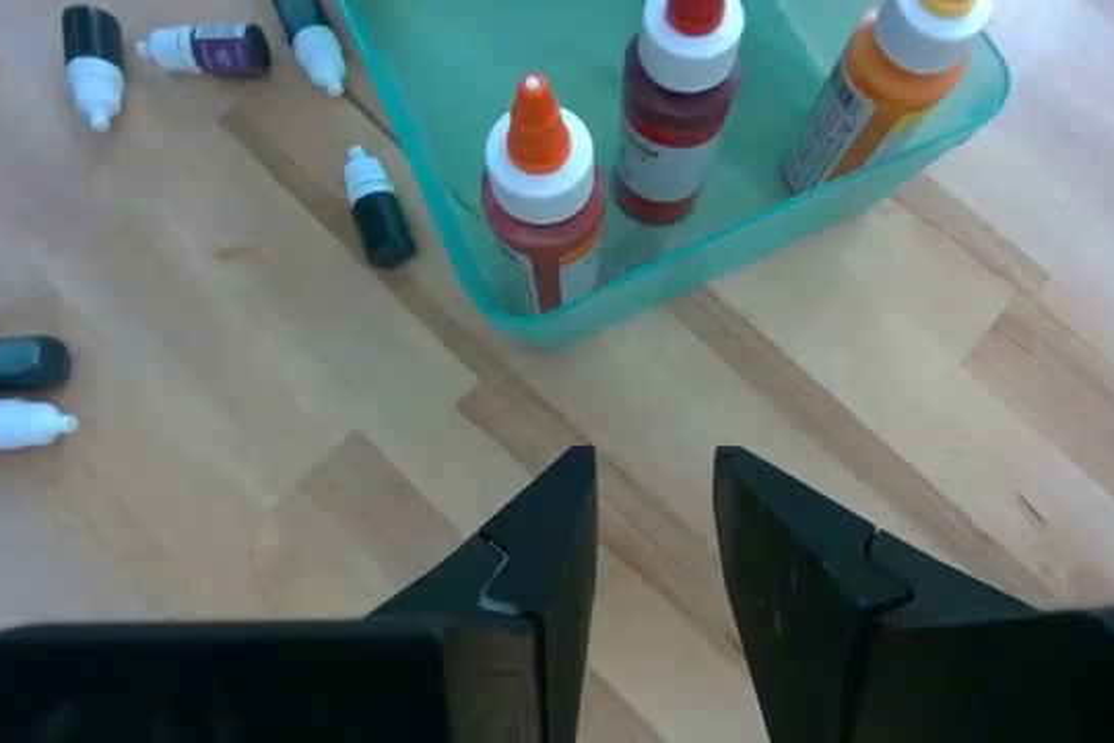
Q: To keep a tool well away from the orange-capped bottle at (900,69), on which side of the orange cap at (537,133) should it wait, right or left in the image?
(a) right
(b) left
A: b
Q: One person says the orange cap at (537,133) is left of the orange-capped bottle at (900,69) in the camera view; another says right. Which word did the correct person use: left or right?
(a) right
(b) left
A: b
